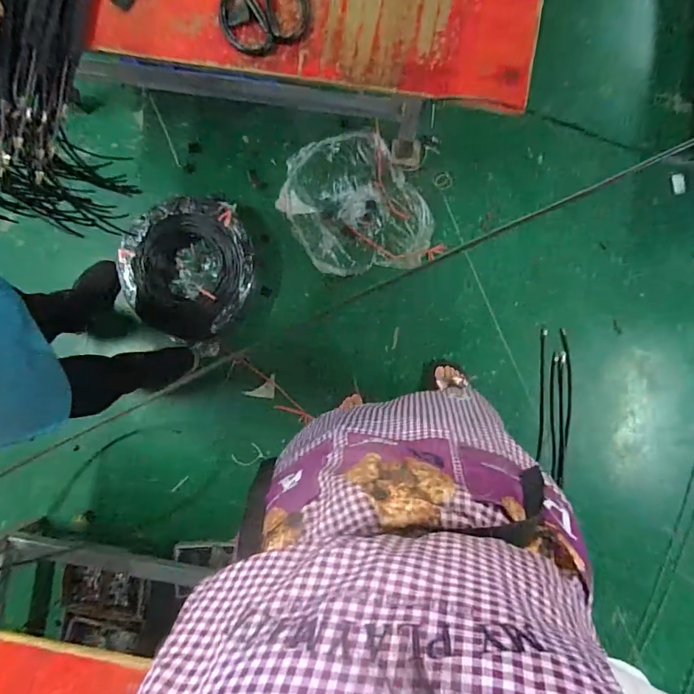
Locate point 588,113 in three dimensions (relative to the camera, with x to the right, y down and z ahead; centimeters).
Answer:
(71.0, -68.9, 133.0)

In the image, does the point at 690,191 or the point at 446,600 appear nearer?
the point at 446,600

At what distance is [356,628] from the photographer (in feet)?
0.83

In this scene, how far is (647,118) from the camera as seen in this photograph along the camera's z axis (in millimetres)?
1264

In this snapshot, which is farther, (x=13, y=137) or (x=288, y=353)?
(x=288, y=353)

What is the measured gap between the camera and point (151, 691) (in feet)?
0.84

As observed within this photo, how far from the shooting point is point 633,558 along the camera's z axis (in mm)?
1312

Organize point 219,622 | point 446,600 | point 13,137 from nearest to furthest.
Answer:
1. point 446,600
2. point 219,622
3. point 13,137

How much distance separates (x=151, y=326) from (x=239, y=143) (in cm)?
60.0

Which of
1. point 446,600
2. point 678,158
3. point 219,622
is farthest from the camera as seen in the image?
point 678,158

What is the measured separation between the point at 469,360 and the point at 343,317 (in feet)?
1.28

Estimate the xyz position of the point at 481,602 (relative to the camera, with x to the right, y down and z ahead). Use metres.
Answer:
(0.079, 0.150, 0.265)

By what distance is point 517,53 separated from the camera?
574 mm

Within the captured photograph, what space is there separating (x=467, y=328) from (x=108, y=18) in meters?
1.06

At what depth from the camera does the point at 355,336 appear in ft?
4.39

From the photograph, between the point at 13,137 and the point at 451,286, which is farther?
the point at 451,286

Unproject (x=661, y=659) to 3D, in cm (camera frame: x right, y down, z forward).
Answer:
(88.5, 87.9, 127.3)

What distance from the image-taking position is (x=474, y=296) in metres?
1.31

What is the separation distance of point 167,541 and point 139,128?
1252mm

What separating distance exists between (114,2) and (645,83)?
1314mm

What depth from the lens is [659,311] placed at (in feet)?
4.18

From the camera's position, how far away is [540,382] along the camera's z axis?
130.6 centimetres

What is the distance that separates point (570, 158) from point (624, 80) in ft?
0.78
